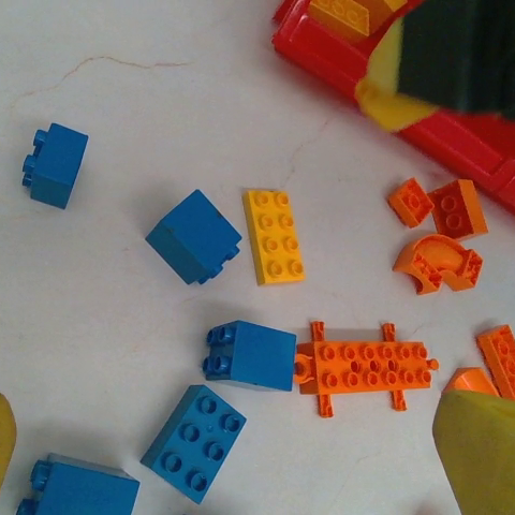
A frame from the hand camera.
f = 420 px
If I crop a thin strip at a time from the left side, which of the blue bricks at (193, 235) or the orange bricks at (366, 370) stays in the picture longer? the orange bricks
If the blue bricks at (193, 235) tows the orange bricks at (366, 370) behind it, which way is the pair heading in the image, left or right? left
